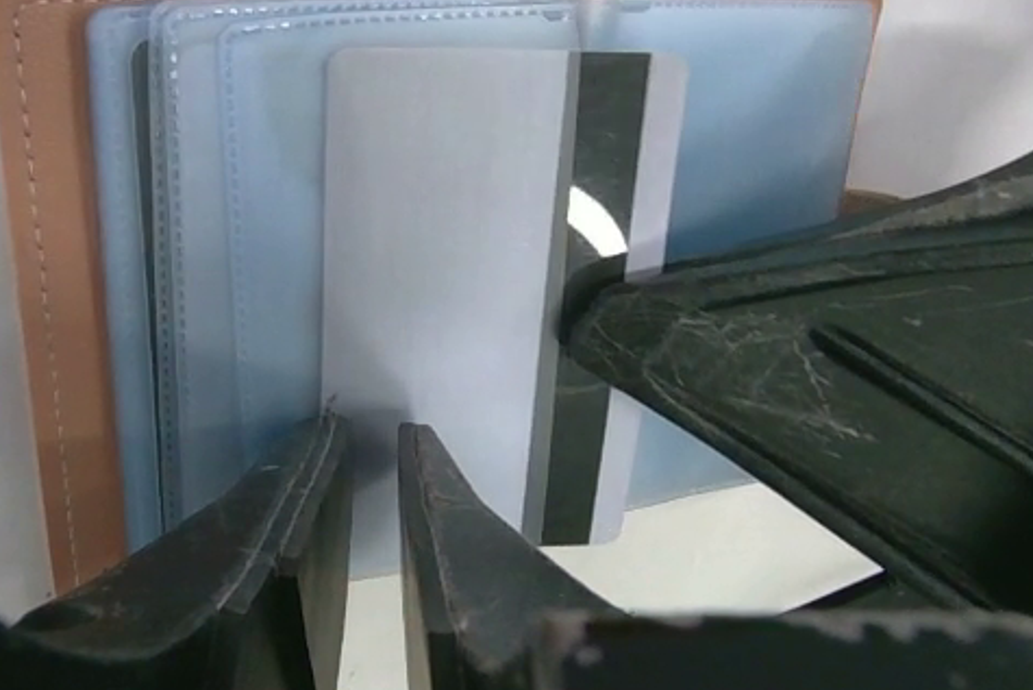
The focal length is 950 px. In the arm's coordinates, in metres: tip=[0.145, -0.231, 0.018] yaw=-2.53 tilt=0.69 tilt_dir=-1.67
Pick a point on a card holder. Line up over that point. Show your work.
Card holder: pixel (46, 236)
Going straight down, the gripper lands at: (358, 428)
Error right in the image ≈ -0.043 m
Error up in the image ≈ 0.036 m
Image right, in the arm's axes = (cos(yaw), sin(yaw)) = (cos(-2.53), sin(-2.53)) = (-0.819, -0.574)
Image up, in the arm's axes = (-sin(yaw), cos(yaw)) = (0.574, -0.819)
Move = error right × image right + error up × image up = -0.043 × (-0.819, -0.574) + 0.036 × (0.574, -0.819) = (0.056, -0.005) m
Target = tip + move = (0.145, -0.231) + (0.056, -0.005) = (0.201, -0.236) m
Length of the move = √(0.056² + (-0.005)²) = 0.056 m
Lined up already (within 0.02 m)? 0.056 ≥ 0.02, so no
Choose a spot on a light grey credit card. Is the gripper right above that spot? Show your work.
Light grey credit card: pixel (433, 257)
Going straight down, the gripper lands at: (358, 428)
Error right in the image ≈ 0.012 m
Error up in the image ≈ 0.027 m
Image right, in the arm's axes = (cos(yaw), sin(yaw)) = (cos(-2.53), sin(-2.53)) = (-0.819, -0.574)
Image up, in the arm's axes = (-sin(yaw), cos(yaw)) = (0.574, -0.819)
Move = error right × image right + error up × image up = 0.012 × (-0.819, -0.574) + 0.027 × (0.574, -0.819) = (0.006, -0.029) m
Target = tip + move = (0.145, -0.231) + (0.006, -0.029) = (0.151, -0.260) m
Length of the move = √(0.006² + (-0.029)²) = 0.030 m
Lined up (within 0.02 m)? 0.030 ≥ 0.02, so no
